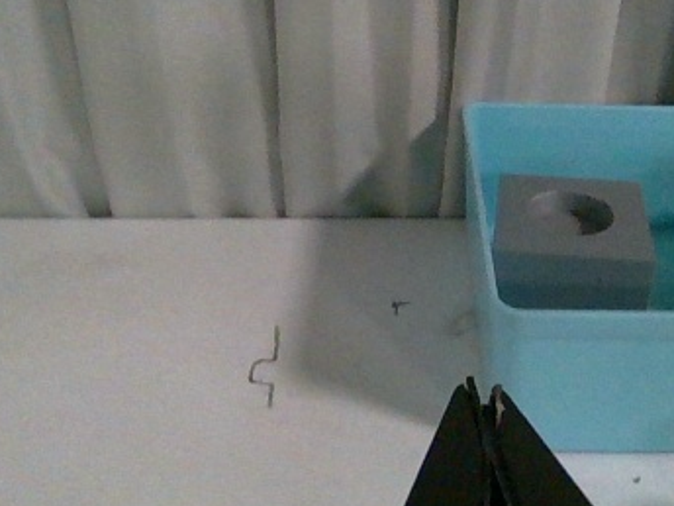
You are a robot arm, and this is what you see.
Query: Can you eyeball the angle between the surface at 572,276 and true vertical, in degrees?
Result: 4
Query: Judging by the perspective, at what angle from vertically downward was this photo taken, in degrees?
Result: 54
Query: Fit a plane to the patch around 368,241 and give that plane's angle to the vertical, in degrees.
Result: 90
